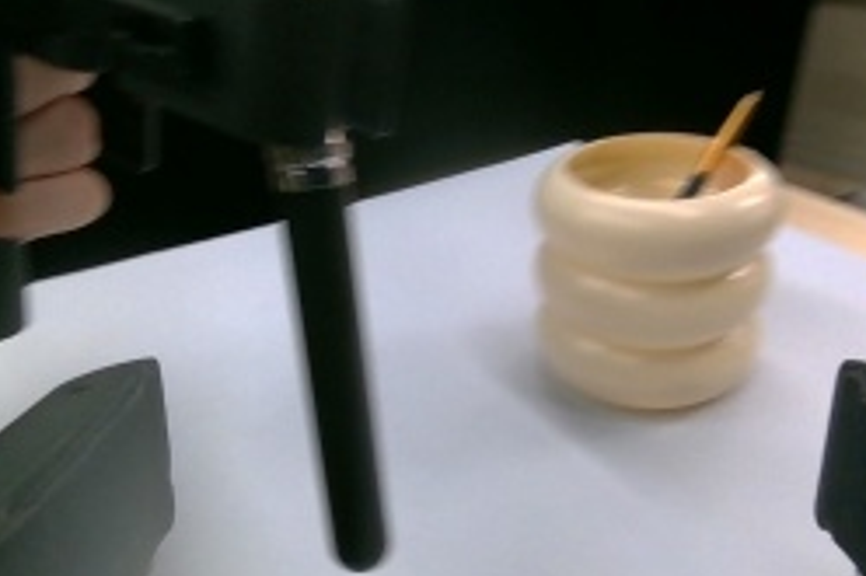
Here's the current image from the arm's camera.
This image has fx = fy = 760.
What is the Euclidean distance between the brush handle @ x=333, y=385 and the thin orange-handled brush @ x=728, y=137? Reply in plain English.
About 26.3 centimetres.
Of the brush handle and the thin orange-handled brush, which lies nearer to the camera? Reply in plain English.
The brush handle sits closer.
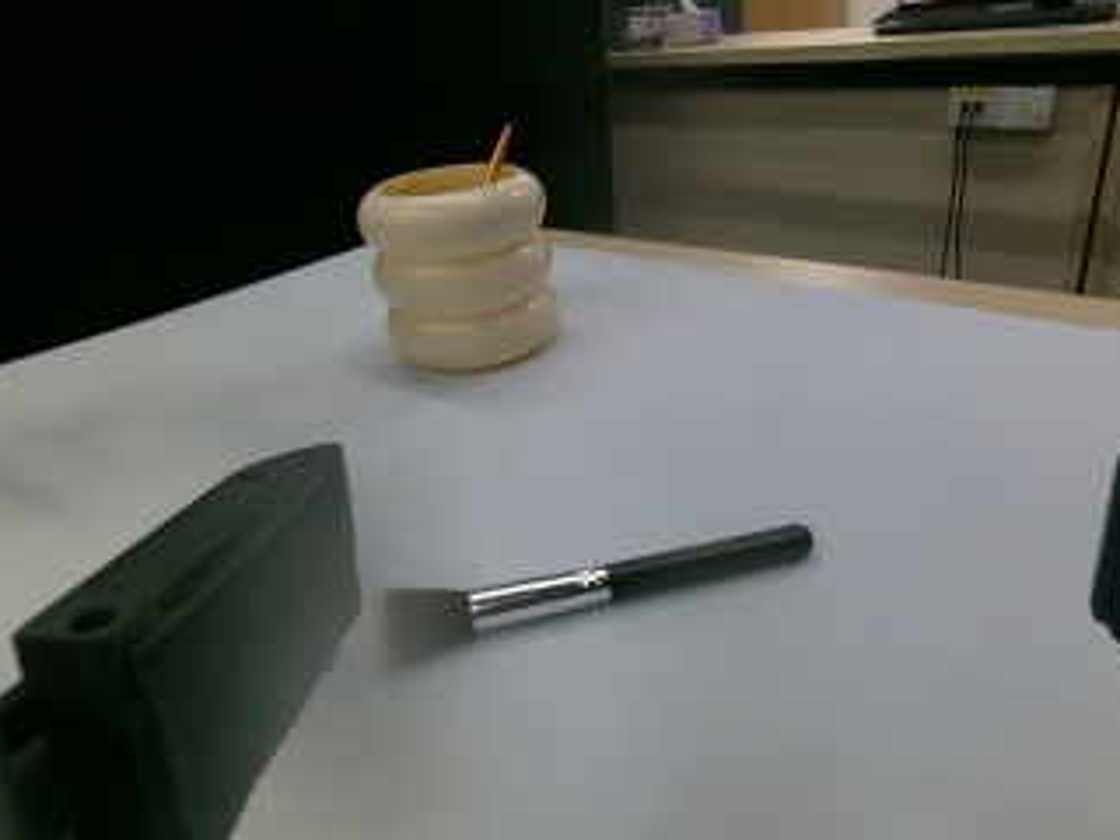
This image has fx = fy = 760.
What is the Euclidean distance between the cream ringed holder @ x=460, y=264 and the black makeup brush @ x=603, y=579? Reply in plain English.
About 21.5 centimetres.
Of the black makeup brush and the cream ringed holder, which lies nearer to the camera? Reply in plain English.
The black makeup brush sits closer.
